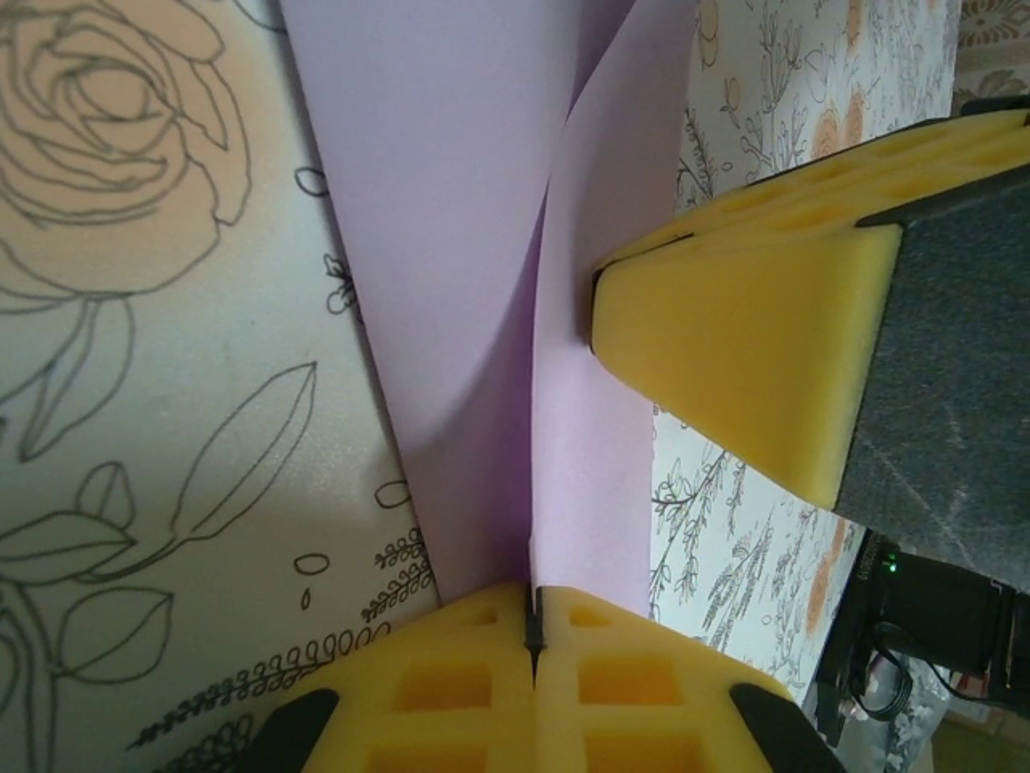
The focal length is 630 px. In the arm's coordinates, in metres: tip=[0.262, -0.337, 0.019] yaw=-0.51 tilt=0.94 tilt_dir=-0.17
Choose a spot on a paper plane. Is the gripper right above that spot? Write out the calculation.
Paper plane: pixel (469, 242)
Spot straight below the gripper: (510, 608)
Offset right in the picture ≈ -0.010 m
Offset up in the picture ≈ 0.054 m
Picture right, in the arm's axes = (cos(yaw), sin(yaw)) = (cos(-0.51), sin(-0.51)) = (0.873, -0.488)
Picture up, in the arm's axes = (-sin(yaw), cos(yaw)) = (0.488, 0.873)
Move = offset right · picture right + offset up · picture up = -0.010 · (0.873, -0.488) + 0.054 · (0.488, 0.873) = (0.018, 0.052) m
Goal = tip + move = (0.262, -0.337) + (0.018, 0.052) = (0.280, -0.285) m
Length of the move = √(0.018² + 0.052²) = 0.055 m
Lined up (within 0.02 m)? 0.055 ≥ 0.02, so no
